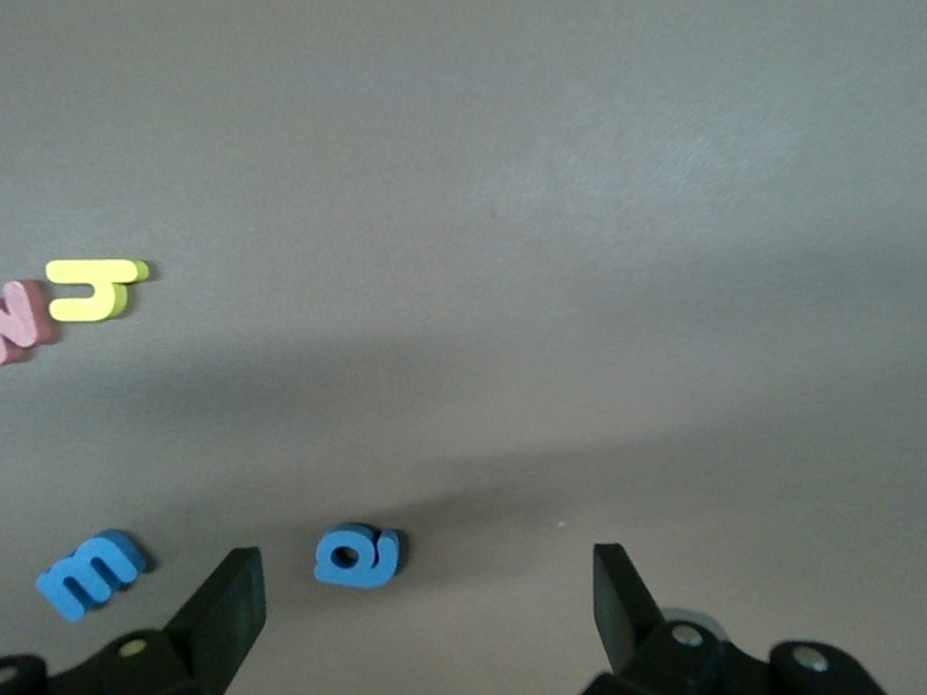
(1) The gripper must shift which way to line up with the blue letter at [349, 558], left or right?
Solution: Left.
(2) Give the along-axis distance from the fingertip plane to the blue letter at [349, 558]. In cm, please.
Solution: 6.7 centimetres.
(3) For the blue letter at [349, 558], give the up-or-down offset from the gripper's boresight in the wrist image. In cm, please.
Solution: 3.5 centimetres down.
